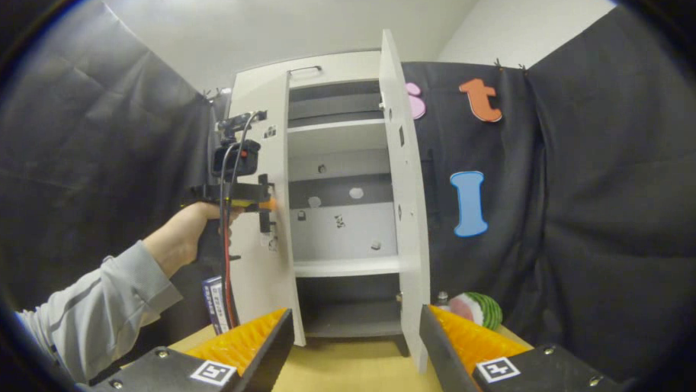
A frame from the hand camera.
- lens-to-shoe cabinet seen at (x=339, y=196) distance: 91 cm.
- estimated 3D distance, the shoe cabinet seen at (x=339, y=196) to the point at (x=331, y=33): 180 cm.
- the point at (x=290, y=272) range from camera: 48 cm.
- deeper of the point at (x=515, y=92) and the point at (x=476, y=301): The point at (x=515, y=92).
- depth order the point at (x=331, y=33) vs the point at (x=165, y=95) - farther: The point at (x=331, y=33).
- the point at (x=375, y=182)-the point at (x=322, y=31) closer to camera: The point at (x=375, y=182).
- the point at (x=322, y=31) / the point at (x=375, y=182) distance: 176 cm.
- the point at (x=476, y=301) / the point at (x=165, y=95) distance: 151 cm.
